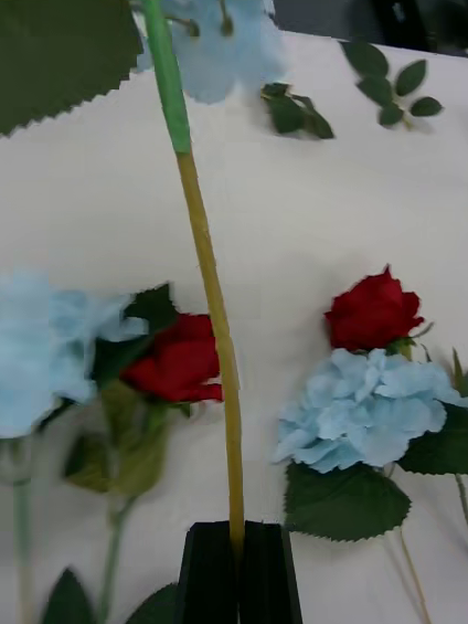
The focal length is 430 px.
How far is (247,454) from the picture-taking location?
13.40 inches

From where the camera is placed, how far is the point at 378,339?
1.223 ft

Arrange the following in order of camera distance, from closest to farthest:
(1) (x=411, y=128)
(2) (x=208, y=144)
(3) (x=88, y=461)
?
(3) (x=88, y=461) < (2) (x=208, y=144) < (1) (x=411, y=128)

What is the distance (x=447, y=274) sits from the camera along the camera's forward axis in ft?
1.706

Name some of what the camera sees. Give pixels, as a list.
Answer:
- stem (222, 331)

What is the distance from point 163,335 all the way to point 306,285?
18.4cm

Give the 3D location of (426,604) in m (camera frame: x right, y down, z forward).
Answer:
(0.174, 0.264, 0.379)

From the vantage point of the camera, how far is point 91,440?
288 mm

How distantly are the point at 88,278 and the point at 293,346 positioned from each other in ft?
0.597

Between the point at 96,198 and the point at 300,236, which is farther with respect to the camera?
the point at 300,236

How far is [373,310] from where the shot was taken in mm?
365

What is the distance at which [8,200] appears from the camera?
31.1 cm

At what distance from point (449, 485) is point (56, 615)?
0.370 meters

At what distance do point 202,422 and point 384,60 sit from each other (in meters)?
0.519

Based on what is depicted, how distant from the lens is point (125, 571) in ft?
0.917

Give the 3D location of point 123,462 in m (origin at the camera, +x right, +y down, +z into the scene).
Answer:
(-0.071, 0.097, 0.278)

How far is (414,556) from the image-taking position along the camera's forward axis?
0.387 metres

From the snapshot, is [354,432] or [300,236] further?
[300,236]
